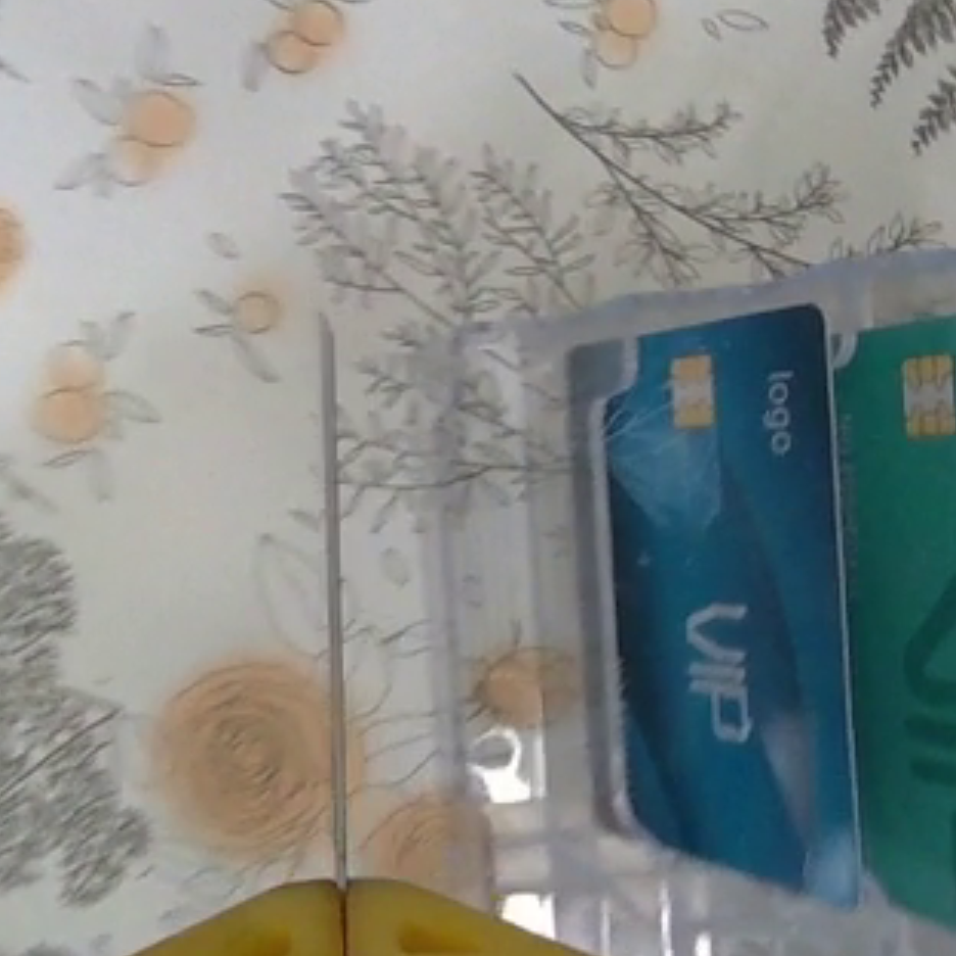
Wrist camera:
* **length (the blue credit card at pixel (724,430)):** 3.3 inches
* **the blue credit card at pixel (724,430) camera range:** 7.1 inches
